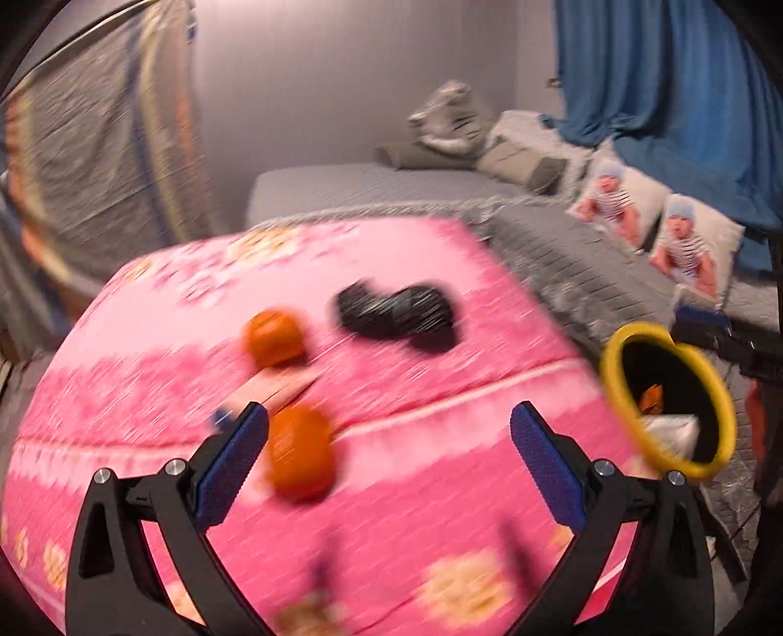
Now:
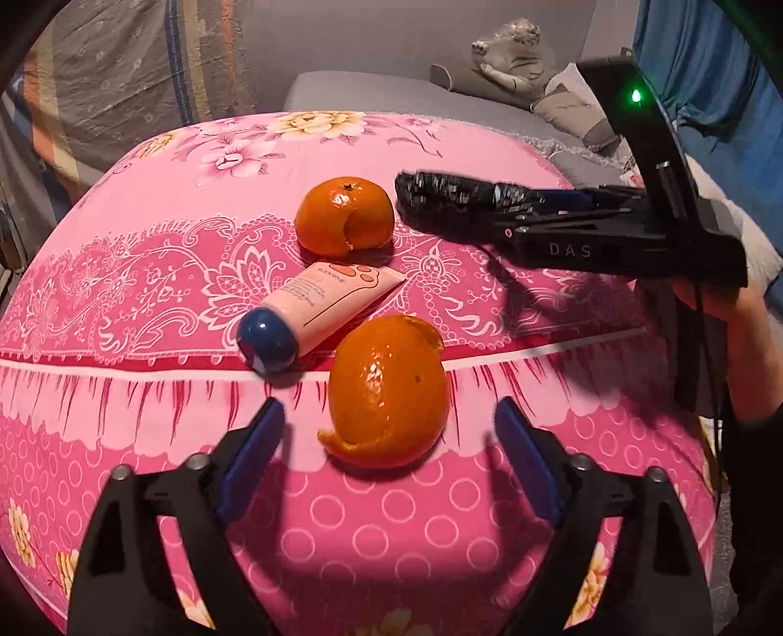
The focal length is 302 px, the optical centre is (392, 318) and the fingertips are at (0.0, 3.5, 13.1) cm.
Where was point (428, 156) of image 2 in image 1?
[348, 265]
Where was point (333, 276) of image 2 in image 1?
[266, 382]
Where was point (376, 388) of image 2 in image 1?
[284, 451]
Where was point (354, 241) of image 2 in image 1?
[280, 356]
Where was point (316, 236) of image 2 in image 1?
[255, 355]
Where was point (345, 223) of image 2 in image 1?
[273, 345]
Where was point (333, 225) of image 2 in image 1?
[265, 347]
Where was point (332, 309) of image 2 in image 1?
[266, 404]
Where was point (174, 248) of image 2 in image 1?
[165, 366]
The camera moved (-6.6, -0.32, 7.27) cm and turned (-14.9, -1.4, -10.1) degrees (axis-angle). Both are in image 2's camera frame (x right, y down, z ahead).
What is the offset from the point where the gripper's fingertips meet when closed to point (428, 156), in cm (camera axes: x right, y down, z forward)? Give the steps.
In image 1: (348, 265)
Lens distortion: too large to triangulate
Depth ≈ 29.1 cm
Right of the camera ≈ 4.0 cm
Down from the camera ≈ -17.5 cm
From the fingertips = (right, down, depth) - fingertips = (4.0, -17.5, 29.1) - (0.0, 3.5, 13.1) = (4.0, -21.0, 16.0) cm
Between the fingers? no
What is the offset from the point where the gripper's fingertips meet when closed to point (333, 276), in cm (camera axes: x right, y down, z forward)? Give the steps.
In image 1: (266, 382)
Lens distortion: too large to triangulate
Depth ≈ 16.0 cm
Right of the camera = (x - centre x) · depth / focal length = (333 - 392) · 16.0 / 302 = -3.1 cm
Down from the camera = (y - centre y) · depth / focal length = (276 - 318) · 16.0 / 302 = -2.2 cm
From the fingertips = (right, down, depth) - fingertips = (-3.1, -2.2, 16.0) - (0.0, 3.5, 13.1) = (-3.1, -5.7, 2.9) cm
Between the fingers? no
